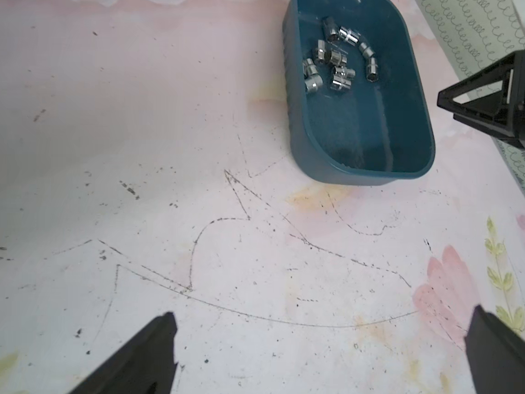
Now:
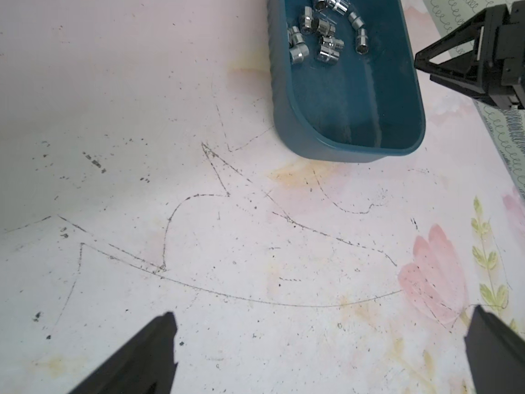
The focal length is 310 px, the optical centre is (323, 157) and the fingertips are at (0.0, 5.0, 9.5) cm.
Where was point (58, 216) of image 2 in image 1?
[98, 240]
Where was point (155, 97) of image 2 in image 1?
[183, 129]
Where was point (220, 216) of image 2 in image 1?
[241, 238]
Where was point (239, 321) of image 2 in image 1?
[259, 341]
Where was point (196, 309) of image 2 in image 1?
[220, 328]
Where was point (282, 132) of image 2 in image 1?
[298, 158]
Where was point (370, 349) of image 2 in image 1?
[387, 370]
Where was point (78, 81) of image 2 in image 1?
[116, 116]
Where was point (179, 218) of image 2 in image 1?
[204, 241]
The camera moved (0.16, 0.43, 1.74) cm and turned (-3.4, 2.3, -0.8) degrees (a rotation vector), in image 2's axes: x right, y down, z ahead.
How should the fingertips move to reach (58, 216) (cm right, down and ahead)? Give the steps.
Same point in image 1: (98, 240)
Lens distortion: small
With the camera's turn undone = (98, 240) rotated by (3.4, -2.3, 0.8) degrees = (81, 220)
Disparity in x = 81 - 58 = 23 px
Pixels from centre = 81 - 323 = -242 px
Depth = (focal length × move right - pixels from centre × move ahead) / disparity = (310 × 0.16 - (-242) × 1.74) / 23 = (49.6 - (-421.08)) / 23 = 470.68 / 23 = 20.5 cm
Right of the camera ≈ -17.6 cm
Down from the camera ≈ 3.6 cm
From the fingertips = (right, down, depth) - fingertips = (-17.6, 3.6, 20.5) - (0.0, 5.0, 9.5) = (-17.6, -1.4, 11.0) cm
Would the fingertips close on that exact spot? no
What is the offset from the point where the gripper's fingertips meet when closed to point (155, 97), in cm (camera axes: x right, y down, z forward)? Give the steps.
Same point in image 1: (183, 129)
Lens distortion: small
With the camera's turn undone = (183, 129) rotated by (3.4, -2.3, 0.8) degrees = (167, 108)
Disparity in x = 167 - 155 = 12 px
Pixels from centre = 167 - 323 = -156 px
Depth = (focal length × move right - pixels from centre × move ahead) / disparity = (310 × 0.16 - (-156) × 1.74) / 12 = (49.6 - (-271.44)) / 12 = 321.04 / 12 = 26.8 cm
Right of the camera ≈ -14.6 cm
Down from the camera ≈ -4.9 cm
From the fingertips = (right, down, depth) - fingertips = (-14.6, -4.9, 26.8) - (0.0, 5.0, 9.5) = (-14.6, -9.9, 17.3) cm
Would the fingertips close on that exact spot? no
